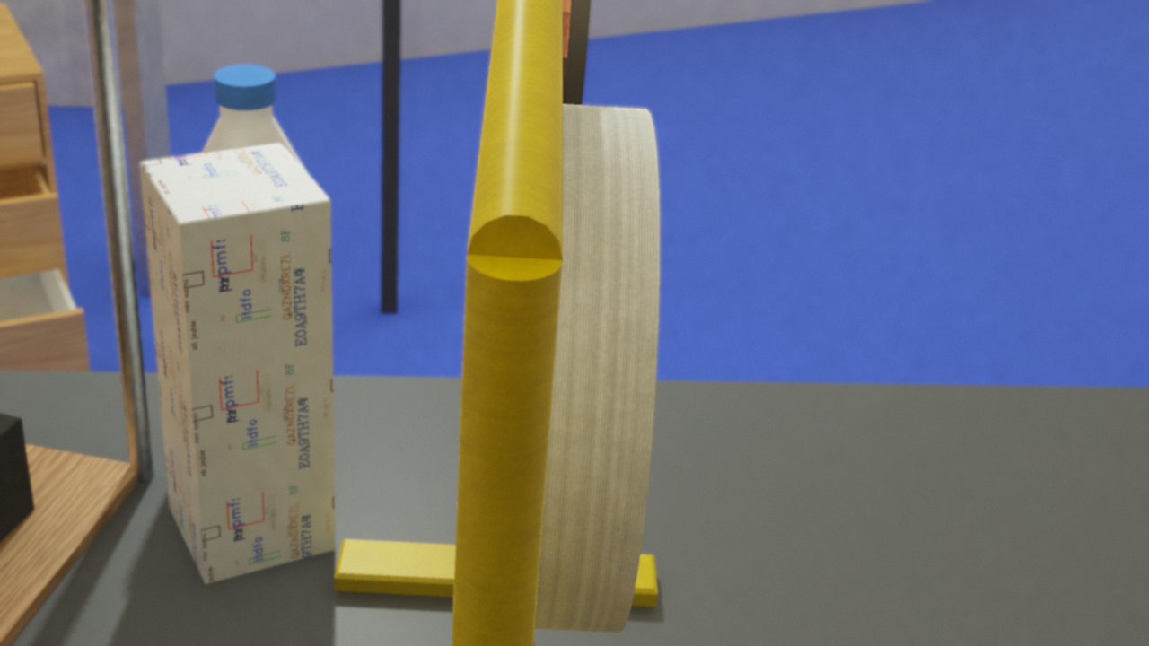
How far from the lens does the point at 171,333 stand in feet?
2.232

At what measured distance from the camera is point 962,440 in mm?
883

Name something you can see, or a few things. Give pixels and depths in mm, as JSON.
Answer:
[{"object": "box", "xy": [243, 354], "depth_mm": 670}]

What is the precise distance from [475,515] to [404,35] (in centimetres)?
390.0

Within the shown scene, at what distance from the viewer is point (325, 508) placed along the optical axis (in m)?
0.736

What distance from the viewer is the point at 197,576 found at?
2.391 ft

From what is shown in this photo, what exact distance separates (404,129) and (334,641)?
9.847 feet

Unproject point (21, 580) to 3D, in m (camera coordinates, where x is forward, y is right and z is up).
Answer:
(0.706, -0.267, -0.124)

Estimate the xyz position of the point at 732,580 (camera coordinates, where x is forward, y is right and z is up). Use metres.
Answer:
(0.755, 0.081, -0.133)

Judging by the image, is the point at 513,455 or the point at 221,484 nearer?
the point at 513,455

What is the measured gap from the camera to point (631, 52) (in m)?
4.213

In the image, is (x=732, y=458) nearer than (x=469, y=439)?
No

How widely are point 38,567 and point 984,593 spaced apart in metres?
0.478

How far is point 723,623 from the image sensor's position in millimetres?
727

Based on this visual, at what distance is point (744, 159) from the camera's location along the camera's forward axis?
142.00 inches

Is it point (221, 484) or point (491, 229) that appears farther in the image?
point (221, 484)

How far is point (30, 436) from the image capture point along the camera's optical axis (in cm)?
81.9

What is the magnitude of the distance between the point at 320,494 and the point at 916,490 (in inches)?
13.37
